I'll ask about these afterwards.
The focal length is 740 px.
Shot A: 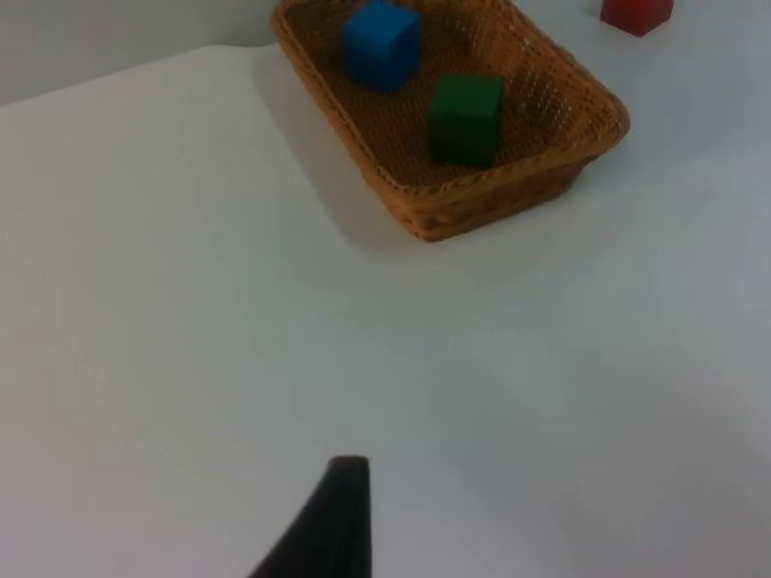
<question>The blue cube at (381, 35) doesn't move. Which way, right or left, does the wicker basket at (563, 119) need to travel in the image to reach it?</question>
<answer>left</answer>
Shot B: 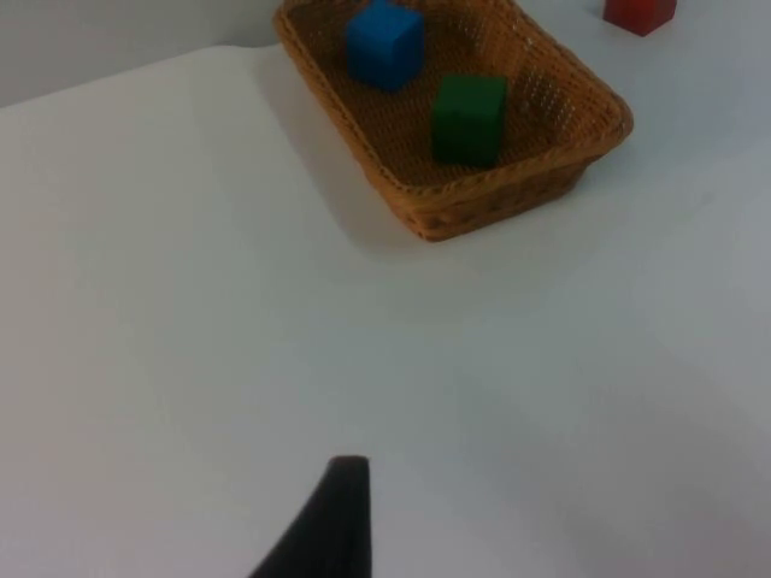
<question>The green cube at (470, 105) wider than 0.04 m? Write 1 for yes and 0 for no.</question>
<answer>1</answer>
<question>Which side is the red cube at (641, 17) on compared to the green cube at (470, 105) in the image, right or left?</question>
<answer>right</answer>
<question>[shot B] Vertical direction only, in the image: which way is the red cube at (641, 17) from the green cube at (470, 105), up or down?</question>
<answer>up</answer>
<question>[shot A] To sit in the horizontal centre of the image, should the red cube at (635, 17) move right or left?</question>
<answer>left</answer>
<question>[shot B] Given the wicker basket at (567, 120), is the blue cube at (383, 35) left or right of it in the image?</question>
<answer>left</answer>
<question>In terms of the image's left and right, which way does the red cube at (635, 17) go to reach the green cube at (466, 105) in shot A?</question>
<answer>left</answer>
